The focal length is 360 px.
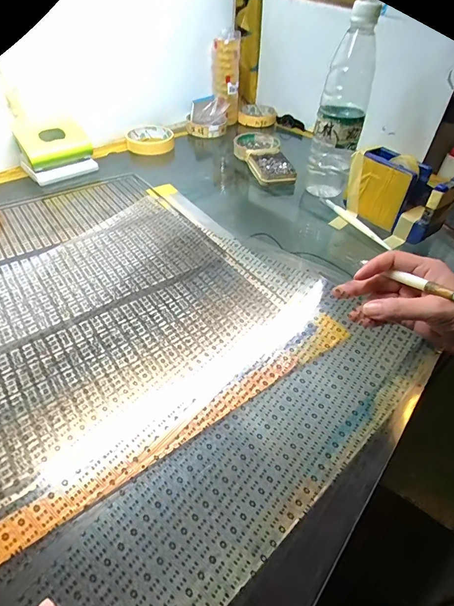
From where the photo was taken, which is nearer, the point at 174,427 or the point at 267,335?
the point at 174,427

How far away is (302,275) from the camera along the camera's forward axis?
14.69 inches

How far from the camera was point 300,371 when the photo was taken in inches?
12.08

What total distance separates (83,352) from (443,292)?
0.320 m

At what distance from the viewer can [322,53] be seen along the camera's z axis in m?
0.671

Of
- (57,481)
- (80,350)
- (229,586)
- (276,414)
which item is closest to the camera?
(229,586)

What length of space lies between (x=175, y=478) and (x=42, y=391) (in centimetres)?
13.1

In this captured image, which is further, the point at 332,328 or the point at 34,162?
the point at 34,162

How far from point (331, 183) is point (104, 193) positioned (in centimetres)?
34.4

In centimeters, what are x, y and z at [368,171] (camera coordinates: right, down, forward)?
(18.9, -17.5, 47.9)

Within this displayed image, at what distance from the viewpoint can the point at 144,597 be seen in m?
0.199

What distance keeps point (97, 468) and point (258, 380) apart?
5.50 inches

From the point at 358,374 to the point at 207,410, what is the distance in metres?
0.130

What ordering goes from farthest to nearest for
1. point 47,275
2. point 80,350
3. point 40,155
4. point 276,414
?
1. point 40,155
2. point 47,275
3. point 80,350
4. point 276,414

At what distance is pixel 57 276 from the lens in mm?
395

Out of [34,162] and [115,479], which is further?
[34,162]

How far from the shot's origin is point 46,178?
0.573m

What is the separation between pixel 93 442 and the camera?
26.0 cm

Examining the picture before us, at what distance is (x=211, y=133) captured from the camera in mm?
733

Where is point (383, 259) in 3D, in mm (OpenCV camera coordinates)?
(148, -41, 336)

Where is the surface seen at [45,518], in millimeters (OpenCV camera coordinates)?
(-115, 137, 225)

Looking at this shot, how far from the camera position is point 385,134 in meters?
0.673

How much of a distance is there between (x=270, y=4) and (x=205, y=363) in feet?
2.763
